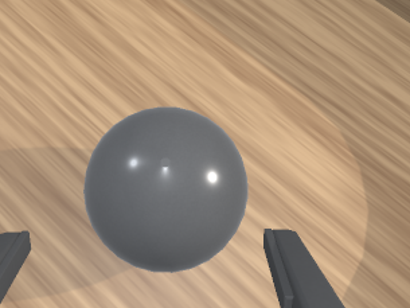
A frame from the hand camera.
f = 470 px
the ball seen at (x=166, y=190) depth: 13.8 cm
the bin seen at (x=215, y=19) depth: 22.5 cm
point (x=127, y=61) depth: 21.4 cm
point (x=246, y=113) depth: 20.9 cm
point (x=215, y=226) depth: 14.6 cm
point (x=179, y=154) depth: 14.2 cm
